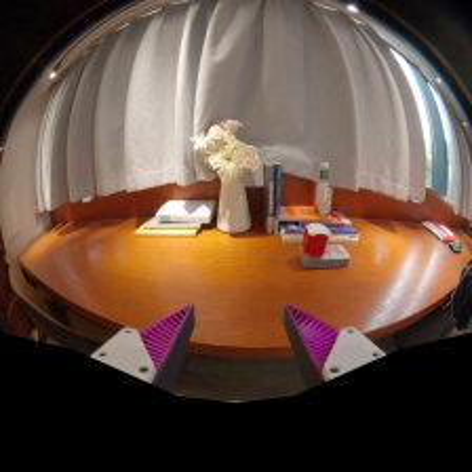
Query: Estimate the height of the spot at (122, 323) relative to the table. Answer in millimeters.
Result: 0
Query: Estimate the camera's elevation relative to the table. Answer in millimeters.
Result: 283
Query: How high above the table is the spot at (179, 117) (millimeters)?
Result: 428
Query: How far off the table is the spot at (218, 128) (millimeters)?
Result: 366
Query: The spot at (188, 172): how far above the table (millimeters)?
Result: 221
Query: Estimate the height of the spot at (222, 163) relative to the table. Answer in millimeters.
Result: 249
